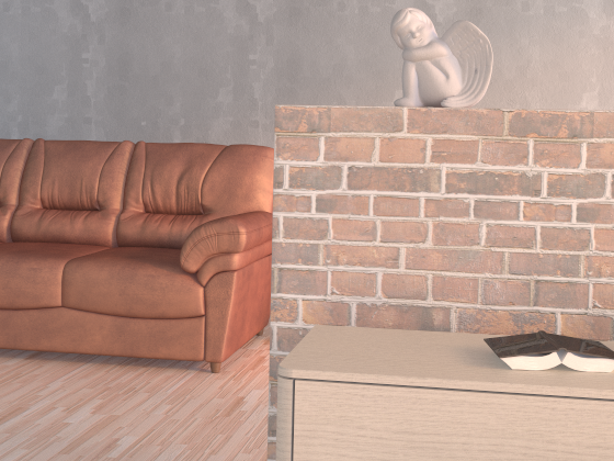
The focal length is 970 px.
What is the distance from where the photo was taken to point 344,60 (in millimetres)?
5632

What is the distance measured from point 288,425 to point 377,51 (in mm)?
4241

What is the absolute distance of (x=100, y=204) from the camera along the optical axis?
15.9 feet

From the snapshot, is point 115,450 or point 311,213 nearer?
point 311,213

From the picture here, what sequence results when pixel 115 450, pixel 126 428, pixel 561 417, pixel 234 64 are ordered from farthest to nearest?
pixel 234 64 > pixel 126 428 > pixel 115 450 > pixel 561 417

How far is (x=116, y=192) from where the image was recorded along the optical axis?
4.85m

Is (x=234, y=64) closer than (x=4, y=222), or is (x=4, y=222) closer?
(x=4, y=222)

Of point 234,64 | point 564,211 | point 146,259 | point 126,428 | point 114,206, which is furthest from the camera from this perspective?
point 234,64

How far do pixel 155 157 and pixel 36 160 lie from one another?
0.62m

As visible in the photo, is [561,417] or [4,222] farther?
[4,222]

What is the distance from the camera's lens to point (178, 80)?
582cm

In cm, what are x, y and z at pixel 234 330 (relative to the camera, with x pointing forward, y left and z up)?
(418, 31, -43)

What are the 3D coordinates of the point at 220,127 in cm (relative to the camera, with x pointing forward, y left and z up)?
(580, 52, 61)

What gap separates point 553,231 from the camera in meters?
1.94

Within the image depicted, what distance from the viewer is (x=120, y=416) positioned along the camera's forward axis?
347 centimetres

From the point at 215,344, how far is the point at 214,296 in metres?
0.20

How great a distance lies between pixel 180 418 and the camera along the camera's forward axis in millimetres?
3457

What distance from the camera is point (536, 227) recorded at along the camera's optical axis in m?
1.95

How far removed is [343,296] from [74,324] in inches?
95.7

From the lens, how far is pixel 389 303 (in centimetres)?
201

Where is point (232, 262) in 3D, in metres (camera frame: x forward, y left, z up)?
(4.05, 0.31, -0.13)

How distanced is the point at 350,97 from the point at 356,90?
0.05 metres

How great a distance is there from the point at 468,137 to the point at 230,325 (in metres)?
2.32
